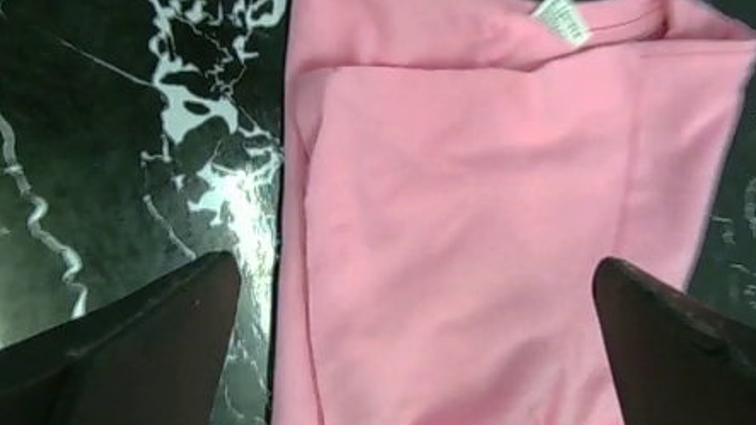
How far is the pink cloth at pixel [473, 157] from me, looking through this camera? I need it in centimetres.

29.6 centimeters

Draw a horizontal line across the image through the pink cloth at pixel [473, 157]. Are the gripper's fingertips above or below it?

below

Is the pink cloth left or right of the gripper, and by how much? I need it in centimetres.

2.3 centimeters to the right

